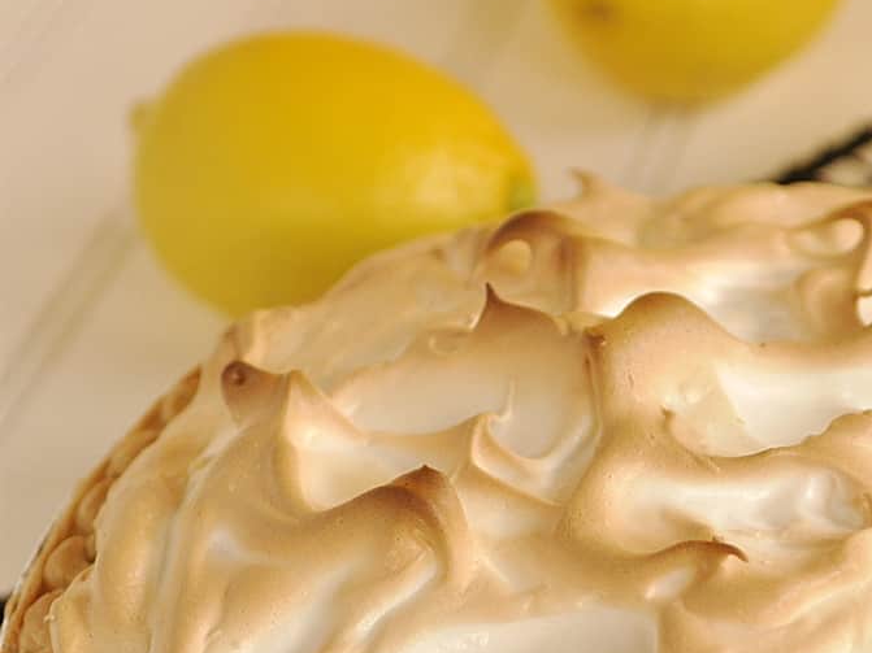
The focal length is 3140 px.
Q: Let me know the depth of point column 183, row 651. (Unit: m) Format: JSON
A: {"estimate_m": 0.53}
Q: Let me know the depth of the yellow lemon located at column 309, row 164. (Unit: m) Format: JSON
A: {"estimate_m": 0.65}
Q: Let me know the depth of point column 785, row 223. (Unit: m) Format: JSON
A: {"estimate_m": 0.60}
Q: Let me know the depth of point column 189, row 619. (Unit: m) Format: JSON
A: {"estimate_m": 0.53}
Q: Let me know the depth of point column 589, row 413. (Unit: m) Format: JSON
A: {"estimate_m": 0.55}
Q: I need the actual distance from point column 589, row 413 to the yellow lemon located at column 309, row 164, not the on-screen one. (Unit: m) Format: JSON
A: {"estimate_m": 0.12}
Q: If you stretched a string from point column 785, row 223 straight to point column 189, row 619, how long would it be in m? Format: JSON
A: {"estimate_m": 0.14}
